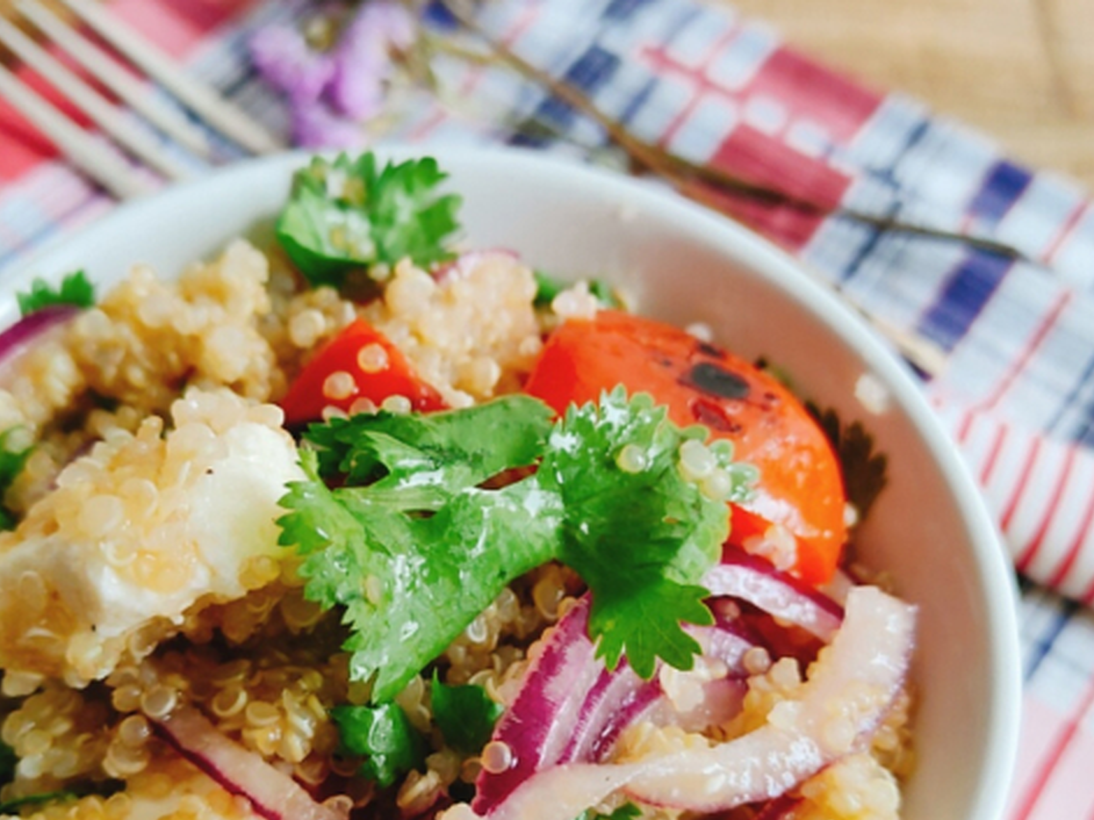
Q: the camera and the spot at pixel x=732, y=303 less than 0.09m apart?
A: no
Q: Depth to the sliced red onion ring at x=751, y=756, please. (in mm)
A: about 145mm
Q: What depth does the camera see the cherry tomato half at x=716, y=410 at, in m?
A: about 0.161m
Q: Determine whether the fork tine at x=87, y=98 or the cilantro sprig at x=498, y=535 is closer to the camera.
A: the cilantro sprig
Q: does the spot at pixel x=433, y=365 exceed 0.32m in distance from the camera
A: no
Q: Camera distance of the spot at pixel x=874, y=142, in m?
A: about 0.250m
